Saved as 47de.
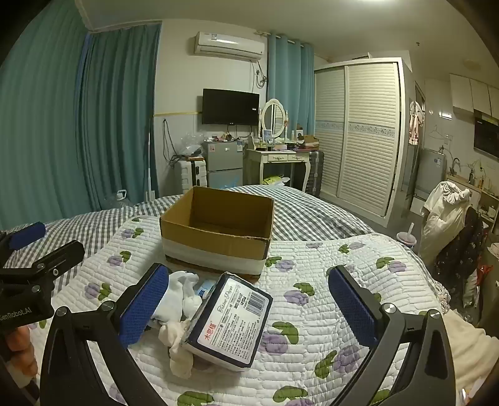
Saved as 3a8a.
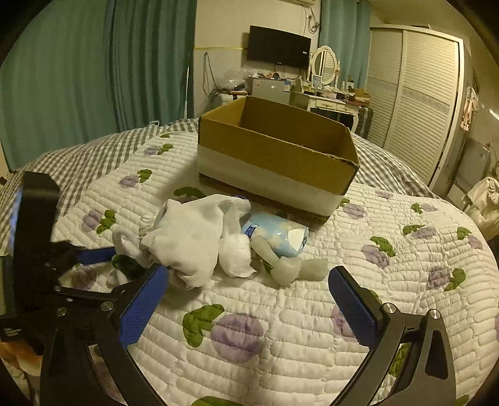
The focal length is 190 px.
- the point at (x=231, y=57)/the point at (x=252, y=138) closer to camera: The point at (x=252, y=138)
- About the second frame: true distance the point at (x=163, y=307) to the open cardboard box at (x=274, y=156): 20.7cm
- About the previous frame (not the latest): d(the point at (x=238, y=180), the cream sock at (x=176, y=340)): 195.1cm
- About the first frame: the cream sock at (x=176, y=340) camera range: 19.0cm
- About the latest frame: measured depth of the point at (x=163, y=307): 15.8cm
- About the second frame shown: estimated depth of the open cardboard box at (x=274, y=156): 22.2cm
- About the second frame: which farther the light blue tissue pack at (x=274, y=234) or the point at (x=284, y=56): The point at (x=284, y=56)
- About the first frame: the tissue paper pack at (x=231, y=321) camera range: 19.7cm
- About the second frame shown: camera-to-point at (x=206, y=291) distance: 17.2cm
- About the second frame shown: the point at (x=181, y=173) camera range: 31.5cm
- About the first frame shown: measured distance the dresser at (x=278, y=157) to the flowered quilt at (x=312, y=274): 194.2cm
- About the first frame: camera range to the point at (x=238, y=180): 208.1cm
